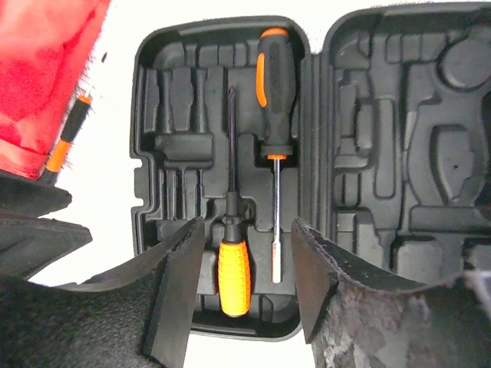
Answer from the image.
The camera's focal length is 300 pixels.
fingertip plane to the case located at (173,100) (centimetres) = 13.2
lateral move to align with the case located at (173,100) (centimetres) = left 6.2
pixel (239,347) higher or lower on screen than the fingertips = lower
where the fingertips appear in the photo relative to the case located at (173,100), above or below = below
